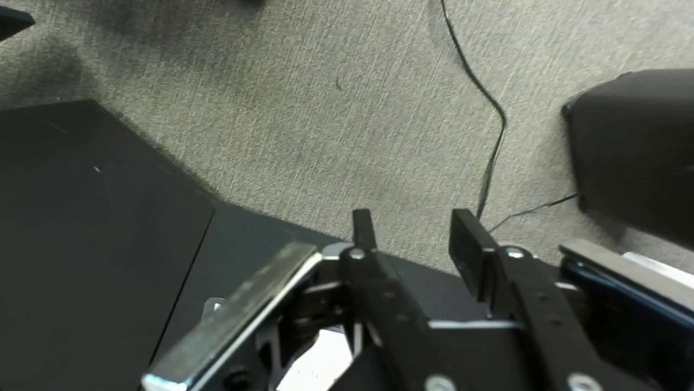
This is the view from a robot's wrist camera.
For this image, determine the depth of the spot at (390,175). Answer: ~106.7 cm.
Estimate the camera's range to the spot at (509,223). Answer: ~118.6 cm.
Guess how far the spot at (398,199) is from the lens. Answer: ~109.2 cm.
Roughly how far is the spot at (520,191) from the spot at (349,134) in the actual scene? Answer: ~53.7 cm.
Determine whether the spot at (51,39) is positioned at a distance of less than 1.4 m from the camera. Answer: Yes.
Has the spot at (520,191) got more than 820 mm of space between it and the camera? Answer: Yes.
